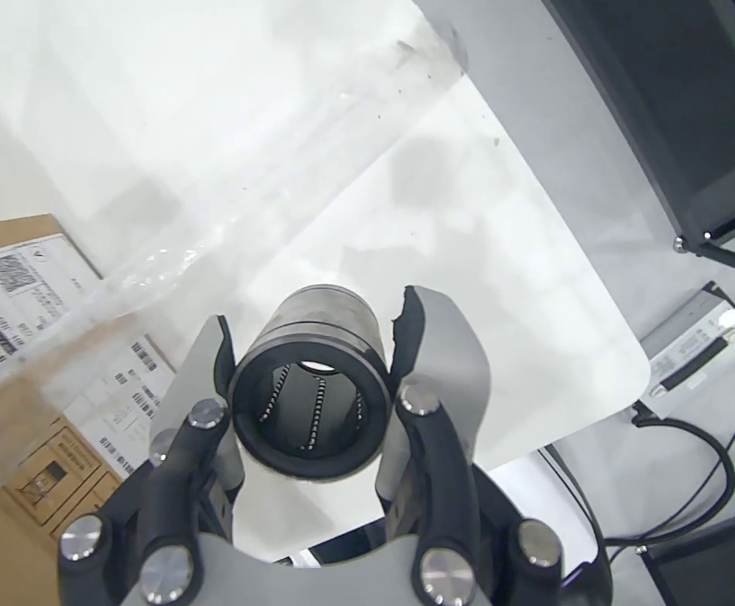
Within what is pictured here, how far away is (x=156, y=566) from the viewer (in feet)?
0.17

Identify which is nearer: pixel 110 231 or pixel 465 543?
pixel 465 543

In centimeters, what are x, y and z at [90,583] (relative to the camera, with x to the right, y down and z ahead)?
(-4.7, 4.8, 5.2)

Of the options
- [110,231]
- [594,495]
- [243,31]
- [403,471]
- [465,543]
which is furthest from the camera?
[594,495]

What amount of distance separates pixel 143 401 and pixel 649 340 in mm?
1009

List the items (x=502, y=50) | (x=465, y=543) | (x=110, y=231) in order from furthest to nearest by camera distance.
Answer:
(x=502, y=50) → (x=110, y=231) → (x=465, y=543)

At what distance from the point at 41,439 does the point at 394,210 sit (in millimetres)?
250

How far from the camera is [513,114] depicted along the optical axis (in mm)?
784

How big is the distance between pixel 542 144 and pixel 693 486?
948mm

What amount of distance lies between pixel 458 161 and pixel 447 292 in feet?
0.28

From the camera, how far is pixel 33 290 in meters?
0.22

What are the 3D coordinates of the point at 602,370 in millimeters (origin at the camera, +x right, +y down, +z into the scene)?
(163, 47, 269)

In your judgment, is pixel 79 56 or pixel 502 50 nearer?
pixel 79 56

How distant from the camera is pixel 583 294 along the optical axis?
0.25 m

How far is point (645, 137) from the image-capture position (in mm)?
720

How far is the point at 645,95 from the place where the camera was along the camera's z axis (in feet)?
2.28

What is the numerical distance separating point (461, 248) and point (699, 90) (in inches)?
30.09

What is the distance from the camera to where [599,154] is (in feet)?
2.58

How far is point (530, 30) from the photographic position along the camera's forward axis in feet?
2.40

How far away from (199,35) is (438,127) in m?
0.16

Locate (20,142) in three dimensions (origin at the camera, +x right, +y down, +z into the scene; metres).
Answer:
(-0.263, -0.124, 0.243)

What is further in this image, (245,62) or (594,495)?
(594,495)

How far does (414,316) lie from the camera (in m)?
0.11
